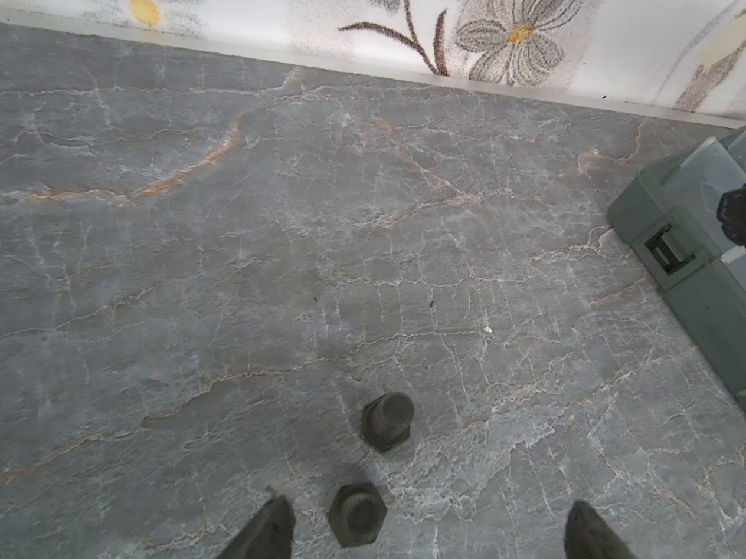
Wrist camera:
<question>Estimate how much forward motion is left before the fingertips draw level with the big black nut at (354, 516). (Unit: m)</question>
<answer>0.036</answer>
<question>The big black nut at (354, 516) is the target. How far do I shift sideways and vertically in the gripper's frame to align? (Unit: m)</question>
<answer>left 0.027 / down 0.049</answer>
